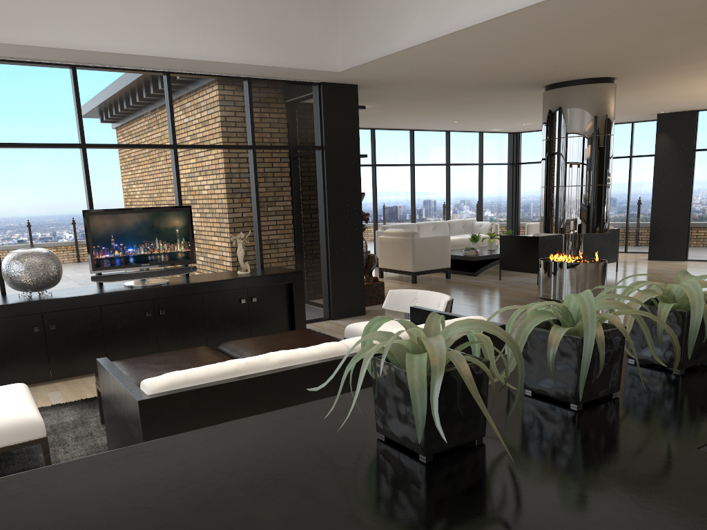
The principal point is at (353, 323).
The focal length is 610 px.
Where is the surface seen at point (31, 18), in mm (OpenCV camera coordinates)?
(-2525, -2393, 4778)

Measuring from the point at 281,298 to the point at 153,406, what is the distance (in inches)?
155

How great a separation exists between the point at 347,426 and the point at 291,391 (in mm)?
1596

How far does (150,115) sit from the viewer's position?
5.99 m

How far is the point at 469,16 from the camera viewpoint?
4.72 m

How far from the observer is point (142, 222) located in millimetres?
5635

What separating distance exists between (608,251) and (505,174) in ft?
15.2

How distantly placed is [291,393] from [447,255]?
26.2 ft

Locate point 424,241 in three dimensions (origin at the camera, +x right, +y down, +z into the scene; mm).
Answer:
(1165, -1353, 10030)

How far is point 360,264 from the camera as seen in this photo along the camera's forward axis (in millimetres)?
7500

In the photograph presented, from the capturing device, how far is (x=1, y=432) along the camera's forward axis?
122 inches

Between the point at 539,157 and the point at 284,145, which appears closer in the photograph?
the point at 284,145

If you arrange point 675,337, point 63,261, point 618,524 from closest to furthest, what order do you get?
point 618,524 < point 675,337 < point 63,261

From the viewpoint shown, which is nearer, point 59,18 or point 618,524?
point 618,524

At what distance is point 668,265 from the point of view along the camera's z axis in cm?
1110

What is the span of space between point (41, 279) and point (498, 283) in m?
6.82

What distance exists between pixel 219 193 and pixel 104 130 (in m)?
1.25

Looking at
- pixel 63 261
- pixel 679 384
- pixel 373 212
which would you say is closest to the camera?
pixel 679 384

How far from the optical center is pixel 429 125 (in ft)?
38.9

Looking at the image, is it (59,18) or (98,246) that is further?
(98,246)

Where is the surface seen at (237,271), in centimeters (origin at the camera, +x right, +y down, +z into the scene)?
(-123, -55, 643)

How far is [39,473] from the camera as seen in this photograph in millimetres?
1017

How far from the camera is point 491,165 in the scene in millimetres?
13955
